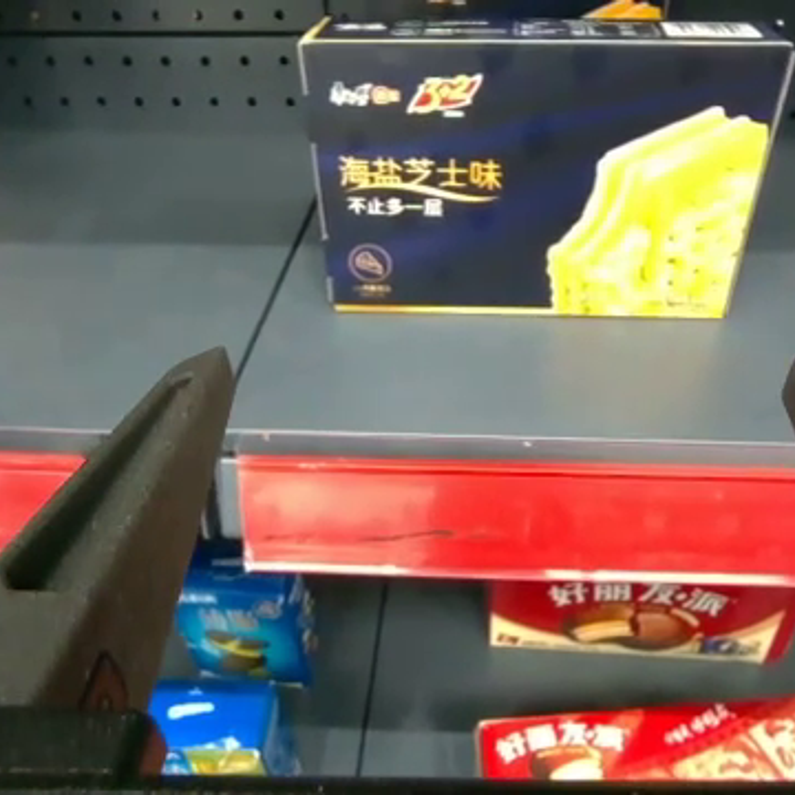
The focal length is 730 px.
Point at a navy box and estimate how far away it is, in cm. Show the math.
Location: (546, 188)
Edge pixels: (312, 157), (767, 166)
Apparent span = √((767 - 312)² + (166 - 157)²) = 455 px
Actual span ≈ 17.0 cm
Distance from the camera = focal length × actual span / apparent span = 730 × 17.0 / 455 = 27.3 cm
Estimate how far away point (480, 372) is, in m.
0.283
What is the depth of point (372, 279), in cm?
30.7
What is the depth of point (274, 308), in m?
0.316
